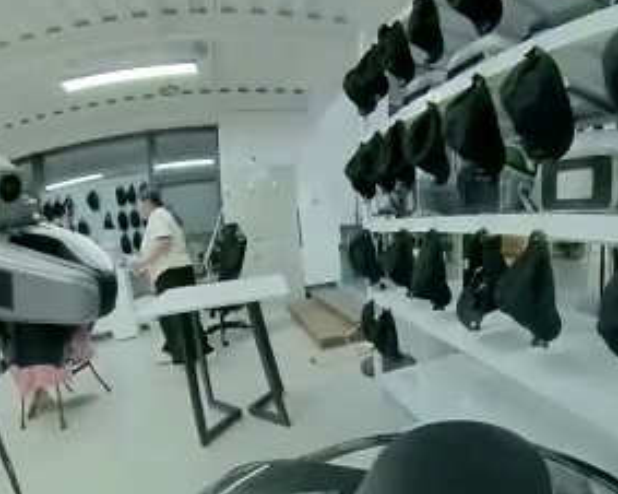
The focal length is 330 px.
Camera-to-surface at (169, 298) range?
1.84 m
For this photo, is the surface at (232, 398) or the surface at (341, 353) closer to the camera?
the surface at (232, 398)
Out of the surface at (245, 392) and the surface at (339, 79), which one is the farther away?
the surface at (339, 79)
Give me the range from the camera to the surface at (533, 55).
0.60 m
Would the surface at (309, 370) be more than 2 m from the camera in this shot? Return a boolean.
true
How far would I have to move to get from the surface at (533, 55) to the surface at (169, 298) in a straight line?
1.86 m
